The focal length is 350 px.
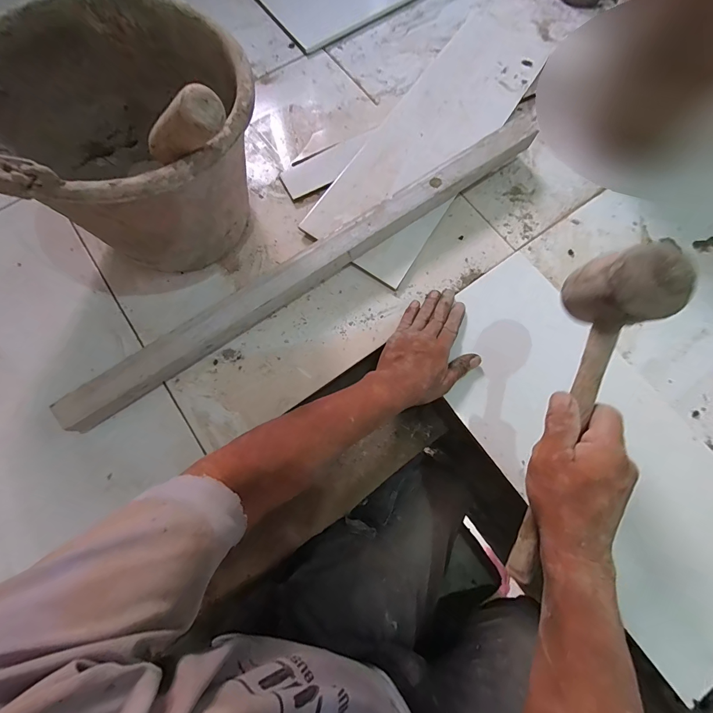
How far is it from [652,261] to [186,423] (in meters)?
0.49

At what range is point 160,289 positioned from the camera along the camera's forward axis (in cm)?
49.3

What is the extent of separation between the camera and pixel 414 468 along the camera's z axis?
507 millimetres

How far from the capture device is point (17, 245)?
517mm

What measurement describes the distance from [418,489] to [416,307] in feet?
0.83

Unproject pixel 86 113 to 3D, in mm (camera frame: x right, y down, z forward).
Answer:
(-332, -299, 430)

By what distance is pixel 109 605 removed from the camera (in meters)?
0.19

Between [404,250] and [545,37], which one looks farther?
[545,37]

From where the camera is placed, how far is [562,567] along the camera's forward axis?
252mm

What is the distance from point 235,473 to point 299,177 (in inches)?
17.32

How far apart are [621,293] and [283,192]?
46.0 centimetres

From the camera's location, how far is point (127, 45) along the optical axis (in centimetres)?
39.5

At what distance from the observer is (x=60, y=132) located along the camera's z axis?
42.4 centimetres

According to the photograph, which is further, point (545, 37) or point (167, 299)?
point (545, 37)

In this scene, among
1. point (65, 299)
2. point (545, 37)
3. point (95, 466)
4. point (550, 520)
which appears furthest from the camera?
point (545, 37)

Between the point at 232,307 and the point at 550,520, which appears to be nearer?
the point at 550,520

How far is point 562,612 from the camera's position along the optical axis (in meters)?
0.25

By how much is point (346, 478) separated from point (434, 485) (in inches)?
4.93

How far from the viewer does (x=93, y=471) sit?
1.379 ft

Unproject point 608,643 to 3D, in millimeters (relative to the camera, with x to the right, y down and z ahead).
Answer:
(167, 190, 231)

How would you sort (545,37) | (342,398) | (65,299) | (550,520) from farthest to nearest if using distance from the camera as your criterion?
1. (545,37)
2. (65,299)
3. (342,398)
4. (550,520)

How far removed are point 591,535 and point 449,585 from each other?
0.55 meters

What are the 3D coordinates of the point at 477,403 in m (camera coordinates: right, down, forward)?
(0.154, 0.059, 0.444)
